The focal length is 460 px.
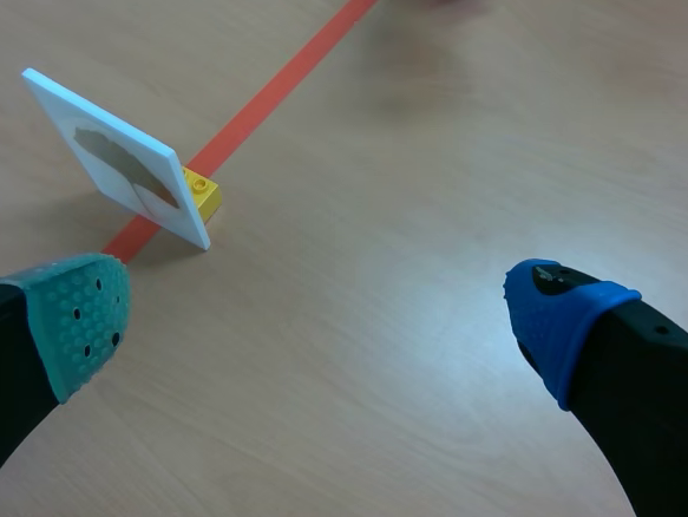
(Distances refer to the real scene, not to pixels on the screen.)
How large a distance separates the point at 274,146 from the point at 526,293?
28.1 cm

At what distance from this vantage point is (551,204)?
1.104ft

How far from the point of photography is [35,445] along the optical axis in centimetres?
25.9

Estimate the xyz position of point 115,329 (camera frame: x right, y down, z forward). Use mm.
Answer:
(-50, 16, 102)

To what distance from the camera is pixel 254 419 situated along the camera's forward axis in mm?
268

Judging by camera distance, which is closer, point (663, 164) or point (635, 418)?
point (635, 418)

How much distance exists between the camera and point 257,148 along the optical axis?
1.142 feet

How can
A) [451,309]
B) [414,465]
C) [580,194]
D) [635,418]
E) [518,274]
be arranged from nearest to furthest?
1. [635,418]
2. [518,274]
3. [414,465]
4. [451,309]
5. [580,194]

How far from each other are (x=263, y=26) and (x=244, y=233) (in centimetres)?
20.1

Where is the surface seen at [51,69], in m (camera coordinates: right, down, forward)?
(-0.232, -0.151, 0.373)

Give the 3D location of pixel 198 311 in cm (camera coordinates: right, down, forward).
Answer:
(-9.1, 3.3, 29.4)

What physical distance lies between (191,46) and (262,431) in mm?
312

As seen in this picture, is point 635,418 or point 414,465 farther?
point 414,465

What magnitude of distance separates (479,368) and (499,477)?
0.206ft

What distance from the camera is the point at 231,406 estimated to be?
27.1 cm

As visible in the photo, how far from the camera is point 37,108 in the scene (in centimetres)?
35.5

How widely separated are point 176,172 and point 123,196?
0.305 feet

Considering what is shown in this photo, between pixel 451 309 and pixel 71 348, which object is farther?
pixel 451 309

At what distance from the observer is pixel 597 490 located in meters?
0.257

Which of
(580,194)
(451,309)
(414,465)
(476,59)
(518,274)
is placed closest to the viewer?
(518,274)

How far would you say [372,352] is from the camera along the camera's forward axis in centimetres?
28.7

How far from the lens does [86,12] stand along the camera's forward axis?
1.314 ft

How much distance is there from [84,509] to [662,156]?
46.5 centimetres
